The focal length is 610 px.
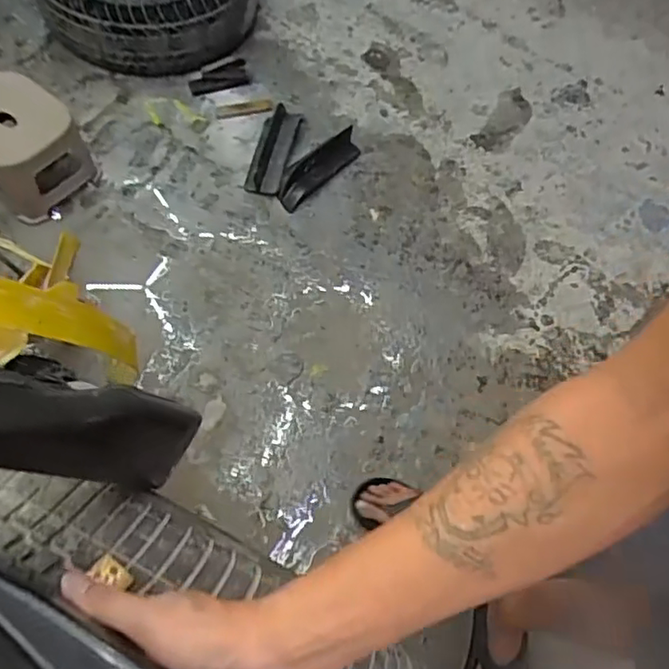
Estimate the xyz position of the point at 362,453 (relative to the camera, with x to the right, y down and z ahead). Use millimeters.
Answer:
(61, 254, 1304)

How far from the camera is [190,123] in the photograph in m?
1.786

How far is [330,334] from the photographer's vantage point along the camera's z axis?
1425mm

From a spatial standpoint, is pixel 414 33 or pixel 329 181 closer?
pixel 329 181

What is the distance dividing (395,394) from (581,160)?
89.4 cm

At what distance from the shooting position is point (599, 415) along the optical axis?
31.5 cm

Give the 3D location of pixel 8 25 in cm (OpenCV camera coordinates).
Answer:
(-103.0, -97.4, 191.8)

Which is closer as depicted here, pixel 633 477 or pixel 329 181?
pixel 633 477

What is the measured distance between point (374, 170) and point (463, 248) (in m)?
0.345

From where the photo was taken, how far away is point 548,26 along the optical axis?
1.859 m

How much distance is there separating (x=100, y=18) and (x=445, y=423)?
143.1 centimetres

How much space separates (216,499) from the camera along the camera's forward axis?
1.230m

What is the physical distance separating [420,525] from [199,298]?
1191mm

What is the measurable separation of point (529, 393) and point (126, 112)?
136.3 cm

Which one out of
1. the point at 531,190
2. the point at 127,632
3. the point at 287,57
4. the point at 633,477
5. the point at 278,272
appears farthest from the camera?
the point at 287,57

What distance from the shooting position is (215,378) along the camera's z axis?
1.361 m

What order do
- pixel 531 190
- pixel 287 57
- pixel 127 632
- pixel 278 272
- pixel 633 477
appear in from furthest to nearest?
pixel 287 57
pixel 531 190
pixel 278 272
pixel 127 632
pixel 633 477

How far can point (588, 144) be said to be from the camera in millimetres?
1709

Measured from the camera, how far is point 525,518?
31.6cm

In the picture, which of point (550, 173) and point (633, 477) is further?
point (550, 173)

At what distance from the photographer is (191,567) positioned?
517 mm

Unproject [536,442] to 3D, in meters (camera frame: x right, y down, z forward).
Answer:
(0.107, 0.057, 0.321)

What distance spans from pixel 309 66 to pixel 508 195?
2.514 feet
